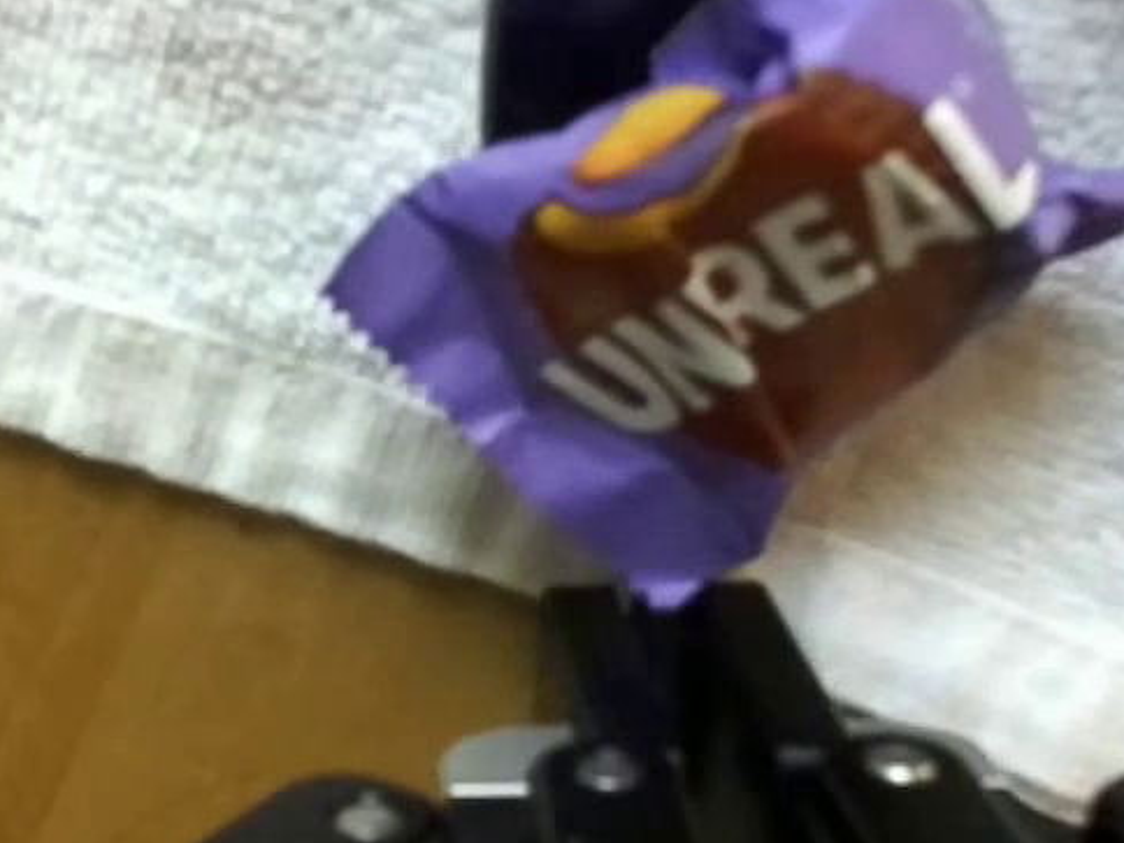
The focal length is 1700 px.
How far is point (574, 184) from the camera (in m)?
0.13
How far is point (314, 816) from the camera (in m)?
0.12
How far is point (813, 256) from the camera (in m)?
0.13
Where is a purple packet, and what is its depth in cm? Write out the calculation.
Pixel: (665, 286)
Opposite edges: (493, 461), (986, 12)
Apparent size = sqrt((986 - 493)^2 + (461 - 12)^2) = 667 px
Physical size: about 5.2 cm
Depth = focal length * physical size / apparent size = 1700 * 5.2 / 667 = 13.3 cm
